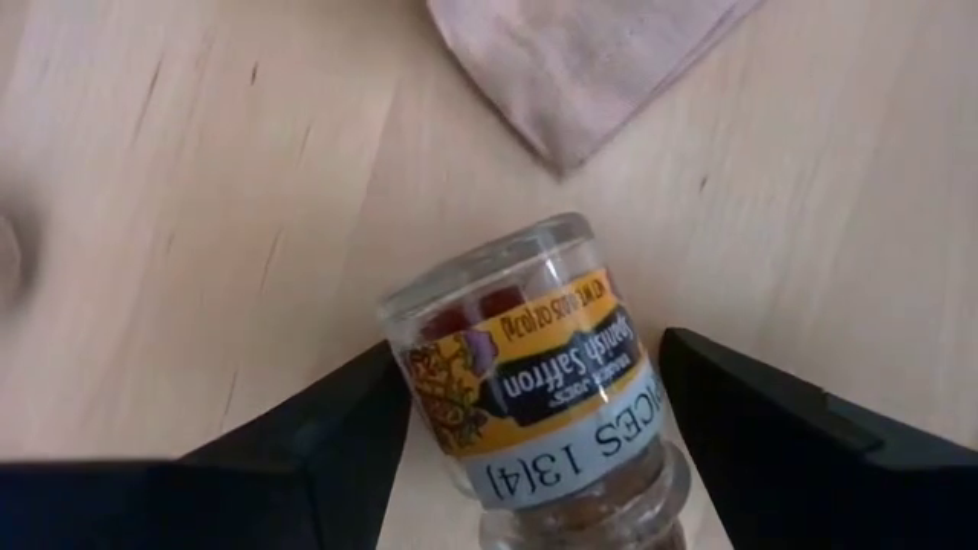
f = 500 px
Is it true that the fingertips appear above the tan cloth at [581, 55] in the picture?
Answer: No.
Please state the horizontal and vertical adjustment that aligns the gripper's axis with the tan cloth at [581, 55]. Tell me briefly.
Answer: It's 0.7 cm to the right and 6.1 cm up.
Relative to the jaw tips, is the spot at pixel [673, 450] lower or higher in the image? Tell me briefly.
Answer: In the image, the spot at pixel [673, 450] appears lower than the jaw tips.
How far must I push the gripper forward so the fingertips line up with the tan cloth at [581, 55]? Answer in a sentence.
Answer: The axial distance from the jaws to the tan cloth at [581, 55] is 0.9 cm.
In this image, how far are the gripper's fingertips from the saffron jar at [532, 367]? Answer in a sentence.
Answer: The straight-line distance between the gripper tips and the saffron jar at [532, 367] is 3.5 cm.
